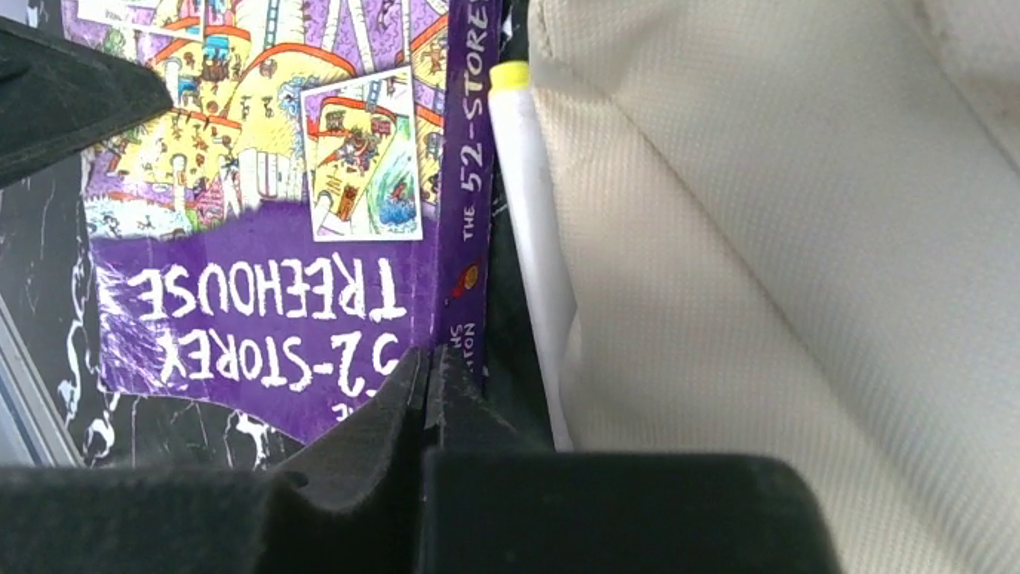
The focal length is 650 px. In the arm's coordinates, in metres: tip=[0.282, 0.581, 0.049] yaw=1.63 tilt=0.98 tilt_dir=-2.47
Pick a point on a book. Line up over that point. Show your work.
Book: pixel (285, 205)
Where the gripper would land: (487, 345)
Error right in the picture ≈ -0.046 m
Error up in the picture ≈ 0.036 m
Picture right, in the arm's axes = (cos(yaw), sin(yaw)) = (cos(1.63), sin(1.63)) = (-0.059, 0.998)
Picture up, in the arm's axes = (-sin(yaw), cos(yaw)) = (-0.998, -0.059)
Move = error right · picture right + error up · picture up = -0.046 · (-0.059, 0.998) + 0.036 · (-0.998, -0.059) = (-0.033, -0.048) m
Target = tip + move = (0.282, 0.581) + (-0.033, -0.048) = (0.249, 0.533) m
Distance to move = √((-0.033)² + (-0.048)²) = 0.058 m
Lined up before the move (within 0.02 m)? 0.058 ≥ 0.02, so no
